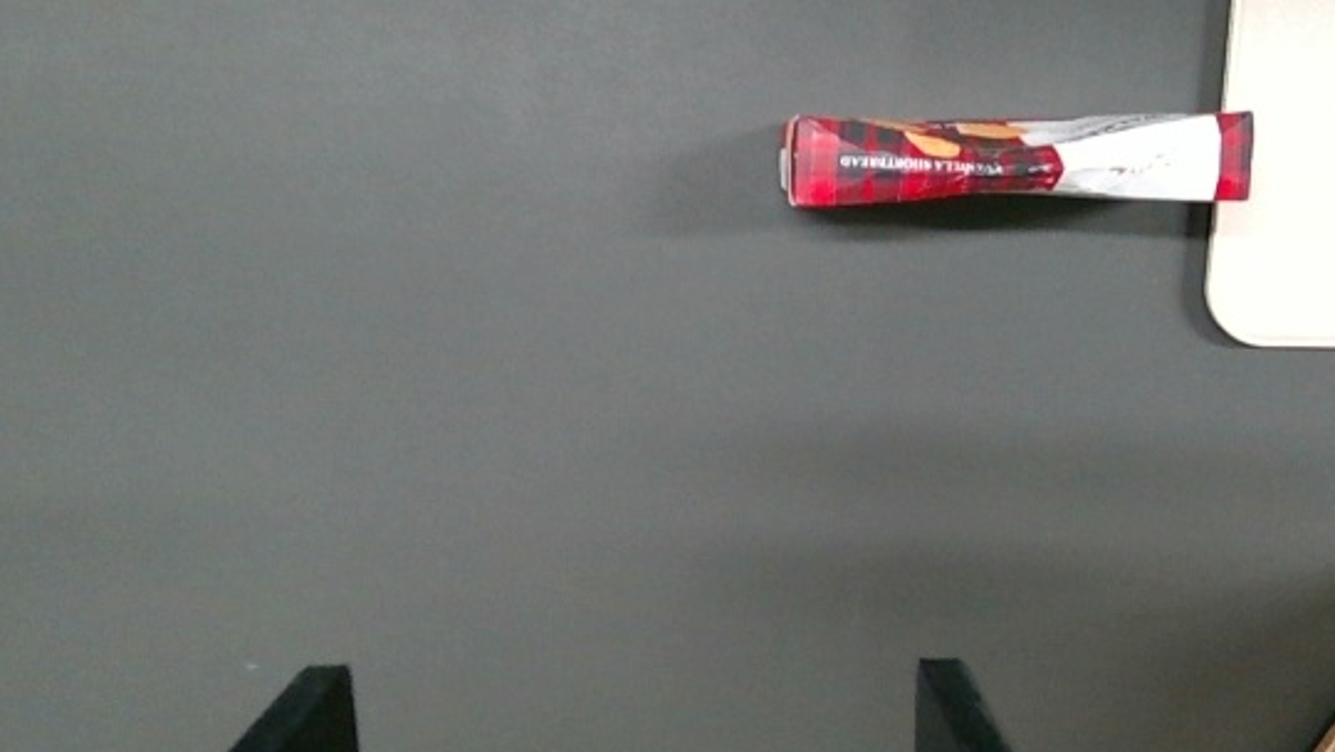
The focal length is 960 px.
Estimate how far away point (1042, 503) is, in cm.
56.0
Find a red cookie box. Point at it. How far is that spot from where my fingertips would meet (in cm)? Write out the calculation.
Where the fingertips would meet: pixel (628, 671), depth ≈ 16.3 cm
Red cookie box: pixel (1019, 162), depth ≈ 42.1 cm
Forward = object depth - fingertip depth = 42.1 - 16.3 = 25.8 cm
Right of the fingertips ≈ 15.3 cm
Down from the fingertips ≈ -14.1 cm
Total distance = √(forward² + right² + down²) = √(25.8² + 15.3² + (-14.1)²) = 33.1 cm
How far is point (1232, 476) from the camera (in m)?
0.552
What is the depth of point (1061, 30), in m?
0.517
